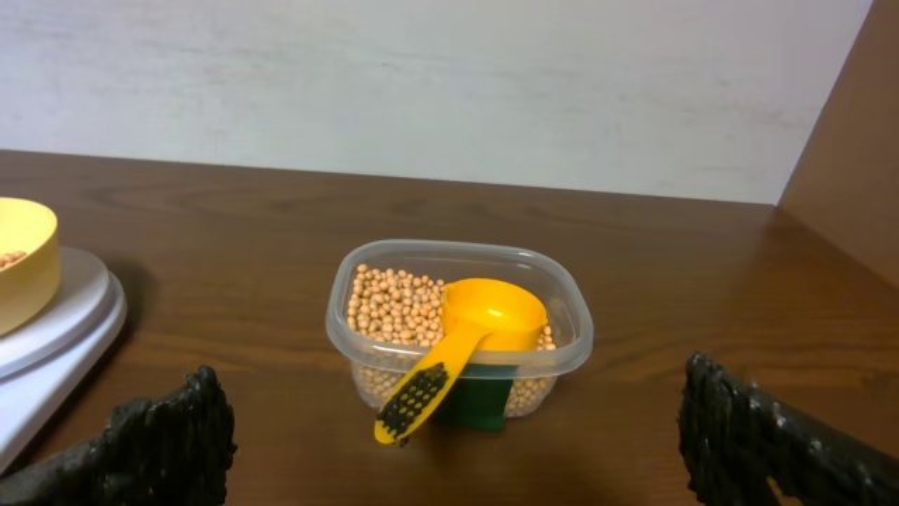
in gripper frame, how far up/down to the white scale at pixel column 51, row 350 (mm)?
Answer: The up/down offset of the white scale at pixel column 51, row 350 from the tool axis, in the gripper frame, is 94mm down.
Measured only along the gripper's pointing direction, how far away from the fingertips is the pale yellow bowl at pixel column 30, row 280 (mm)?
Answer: Approx. 155mm.
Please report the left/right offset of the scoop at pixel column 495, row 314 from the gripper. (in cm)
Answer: It comes to 3cm to the right.
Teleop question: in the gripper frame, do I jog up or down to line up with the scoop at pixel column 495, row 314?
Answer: To aim directly at the scoop at pixel column 495, row 314, the end effector must shift, in its own frame, down.
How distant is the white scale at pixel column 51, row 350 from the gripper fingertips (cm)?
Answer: The white scale at pixel column 51, row 350 is 29cm away.
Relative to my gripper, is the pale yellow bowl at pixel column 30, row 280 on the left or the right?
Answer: Going by the photo, left.
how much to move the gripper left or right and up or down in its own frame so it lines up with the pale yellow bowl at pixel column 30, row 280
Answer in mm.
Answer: It's 239mm to the left and 52mm down in the gripper's frame.
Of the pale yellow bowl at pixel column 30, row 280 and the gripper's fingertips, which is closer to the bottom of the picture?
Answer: The gripper's fingertips are closer to the bottom edge than the pale yellow bowl at pixel column 30, row 280.
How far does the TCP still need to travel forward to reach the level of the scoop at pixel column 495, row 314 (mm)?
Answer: Roughly 180mm ahead of the tips.
